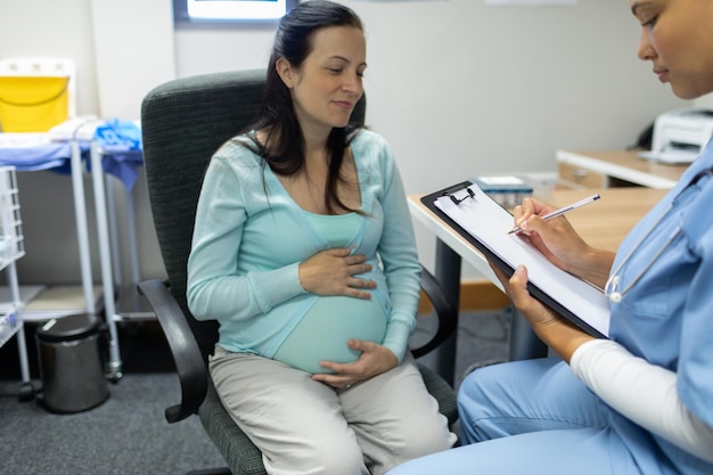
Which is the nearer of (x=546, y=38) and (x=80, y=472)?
(x=80, y=472)

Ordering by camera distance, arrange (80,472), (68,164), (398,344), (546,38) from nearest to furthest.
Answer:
(398,344) < (80,472) < (68,164) < (546,38)

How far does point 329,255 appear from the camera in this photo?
1258mm

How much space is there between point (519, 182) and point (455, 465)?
900 millimetres

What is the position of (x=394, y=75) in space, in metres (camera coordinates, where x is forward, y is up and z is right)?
(2.50, 0.61, 0.14)

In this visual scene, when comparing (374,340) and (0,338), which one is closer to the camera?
(374,340)

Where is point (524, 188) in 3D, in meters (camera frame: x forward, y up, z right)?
(1.59, 0.12, 0.40)

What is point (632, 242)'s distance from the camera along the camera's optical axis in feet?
2.92

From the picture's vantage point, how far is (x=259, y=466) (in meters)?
1.07

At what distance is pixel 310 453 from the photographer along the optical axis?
3.46 ft

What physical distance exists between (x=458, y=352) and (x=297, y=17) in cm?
154

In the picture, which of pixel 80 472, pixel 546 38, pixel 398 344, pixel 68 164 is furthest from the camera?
pixel 546 38

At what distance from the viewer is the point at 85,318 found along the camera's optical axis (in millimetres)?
2129

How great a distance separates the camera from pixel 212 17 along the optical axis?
2.33 metres

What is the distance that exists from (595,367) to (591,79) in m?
2.11

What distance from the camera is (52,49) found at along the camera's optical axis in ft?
7.57

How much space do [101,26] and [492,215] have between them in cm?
171

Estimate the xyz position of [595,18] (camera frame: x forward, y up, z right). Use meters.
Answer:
(2.60, 0.86, 0.94)

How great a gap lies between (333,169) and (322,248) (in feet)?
0.58

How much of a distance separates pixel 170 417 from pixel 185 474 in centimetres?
62

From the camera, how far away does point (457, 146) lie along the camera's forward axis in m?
2.64

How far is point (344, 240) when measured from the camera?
51.0 inches

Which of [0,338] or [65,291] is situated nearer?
[0,338]
